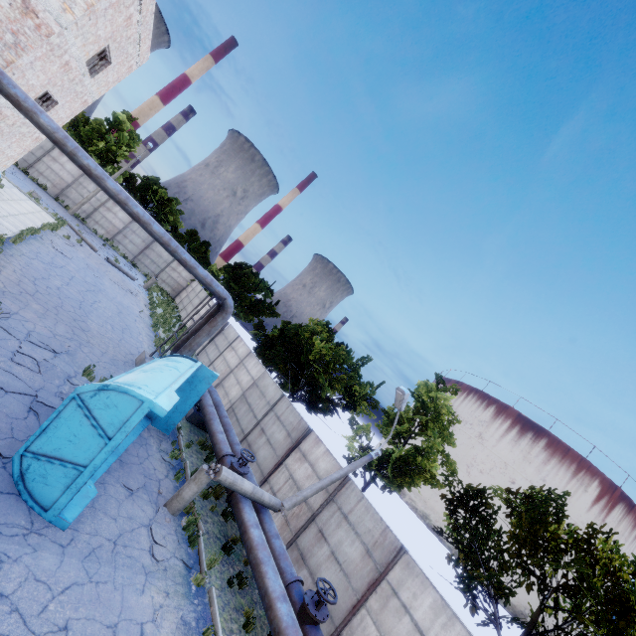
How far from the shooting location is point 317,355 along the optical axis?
20109mm

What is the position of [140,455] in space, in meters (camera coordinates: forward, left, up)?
(9.76, 5.44, -4.22)

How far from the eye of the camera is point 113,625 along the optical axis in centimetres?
546

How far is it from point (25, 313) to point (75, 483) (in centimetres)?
809

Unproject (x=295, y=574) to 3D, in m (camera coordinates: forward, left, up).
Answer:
(8.59, 0.60, -6.94)

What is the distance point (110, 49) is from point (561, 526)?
2753 centimetres

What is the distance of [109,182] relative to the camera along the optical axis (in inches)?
459

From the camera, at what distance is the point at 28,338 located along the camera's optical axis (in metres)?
9.94

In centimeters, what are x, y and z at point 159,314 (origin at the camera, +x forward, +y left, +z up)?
(2636, 1314, 29)

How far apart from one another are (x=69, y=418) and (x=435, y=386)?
16734 millimetres

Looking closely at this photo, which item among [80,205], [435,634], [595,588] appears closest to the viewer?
[435,634]

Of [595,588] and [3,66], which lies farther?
[3,66]

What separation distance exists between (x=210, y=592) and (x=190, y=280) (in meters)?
36.8

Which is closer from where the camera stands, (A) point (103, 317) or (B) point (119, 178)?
(A) point (103, 317)

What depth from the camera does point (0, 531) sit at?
5.25 m

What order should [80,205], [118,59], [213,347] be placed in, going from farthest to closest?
[80,205]
[213,347]
[118,59]

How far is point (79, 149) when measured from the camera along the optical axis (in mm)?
11047

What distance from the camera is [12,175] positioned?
25359mm

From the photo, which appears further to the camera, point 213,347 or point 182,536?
point 213,347

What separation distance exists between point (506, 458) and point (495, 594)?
213 ft

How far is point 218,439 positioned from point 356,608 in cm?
687

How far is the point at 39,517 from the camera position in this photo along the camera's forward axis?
5918mm

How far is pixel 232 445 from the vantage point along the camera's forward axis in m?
13.0
